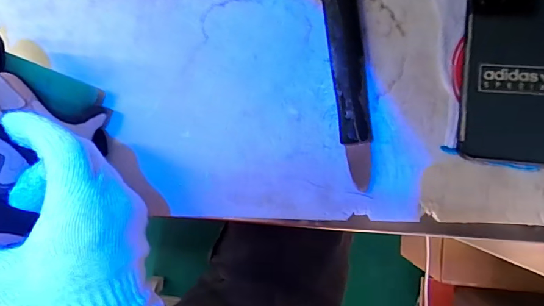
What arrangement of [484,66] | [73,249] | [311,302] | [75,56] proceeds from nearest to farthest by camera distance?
1. [73,249]
2. [484,66]
3. [75,56]
4. [311,302]

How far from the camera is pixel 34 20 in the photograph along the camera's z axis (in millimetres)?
353

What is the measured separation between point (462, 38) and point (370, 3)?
80 millimetres

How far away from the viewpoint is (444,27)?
33.3cm

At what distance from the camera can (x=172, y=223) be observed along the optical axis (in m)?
1.07

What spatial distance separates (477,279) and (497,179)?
49.4 centimetres

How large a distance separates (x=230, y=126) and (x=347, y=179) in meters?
0.10

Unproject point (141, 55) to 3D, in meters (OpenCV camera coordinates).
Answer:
(-0.110, -0.083, 0.352)

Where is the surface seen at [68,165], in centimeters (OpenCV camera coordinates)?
(-12.1, 0.7, 25.1)

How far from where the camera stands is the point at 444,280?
0.80 meters

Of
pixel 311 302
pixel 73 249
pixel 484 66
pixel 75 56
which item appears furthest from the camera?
pixel 311 302

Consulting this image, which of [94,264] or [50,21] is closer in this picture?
[94,264]

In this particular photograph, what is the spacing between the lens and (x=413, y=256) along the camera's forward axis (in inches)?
38.07

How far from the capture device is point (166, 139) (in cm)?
35.0

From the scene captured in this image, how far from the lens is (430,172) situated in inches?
13.30

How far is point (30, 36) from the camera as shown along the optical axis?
1.159 ft

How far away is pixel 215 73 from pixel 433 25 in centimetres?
18.4

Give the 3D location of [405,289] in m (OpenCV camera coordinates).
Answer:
(0.318, 0.322, 0.984)

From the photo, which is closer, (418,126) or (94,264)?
(94,264)

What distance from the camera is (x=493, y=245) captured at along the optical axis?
0.51 meters

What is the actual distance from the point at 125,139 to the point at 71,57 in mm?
85

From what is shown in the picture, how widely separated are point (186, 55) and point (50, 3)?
0.12 metres

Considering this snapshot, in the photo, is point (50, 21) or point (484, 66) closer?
point (484, 66)
